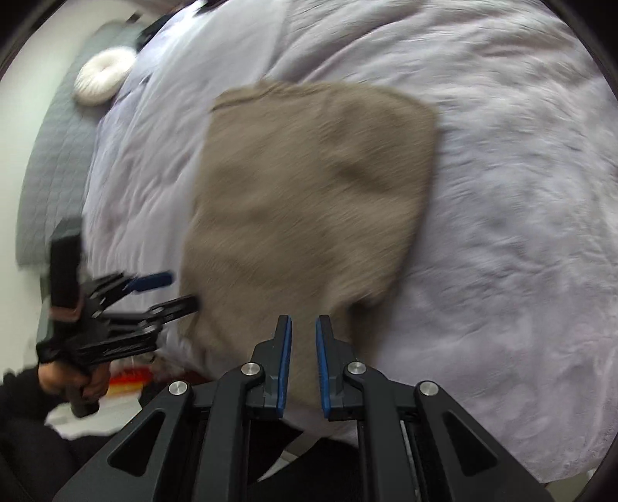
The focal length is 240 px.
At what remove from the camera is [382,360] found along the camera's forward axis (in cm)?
15.1

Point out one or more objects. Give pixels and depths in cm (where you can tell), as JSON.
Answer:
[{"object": "white round cushion", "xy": [102, 77]}, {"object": "garment", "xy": [309, 193], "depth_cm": 16.0}]

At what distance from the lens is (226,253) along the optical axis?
0.187 m

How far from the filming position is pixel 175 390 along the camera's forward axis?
0.063m

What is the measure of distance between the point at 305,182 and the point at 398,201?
0.214ft

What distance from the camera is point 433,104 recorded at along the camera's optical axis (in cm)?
13.7

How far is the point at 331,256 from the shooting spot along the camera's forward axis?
0.498ft

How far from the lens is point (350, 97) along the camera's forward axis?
0.489ft

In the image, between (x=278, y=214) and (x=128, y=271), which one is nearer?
(x=278, y=214)

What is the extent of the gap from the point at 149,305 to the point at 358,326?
323 millimetres

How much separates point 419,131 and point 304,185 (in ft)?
0.302

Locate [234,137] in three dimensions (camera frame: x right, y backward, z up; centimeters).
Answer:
(-6.7, -20.0, 12.3)

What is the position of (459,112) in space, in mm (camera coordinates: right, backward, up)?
(121, -126, 119)

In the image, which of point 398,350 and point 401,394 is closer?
point 401,394

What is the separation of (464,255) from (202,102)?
39.5 cm

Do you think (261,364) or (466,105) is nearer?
(261,364)

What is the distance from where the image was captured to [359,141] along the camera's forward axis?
144mm

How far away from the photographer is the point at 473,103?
0.389 feet
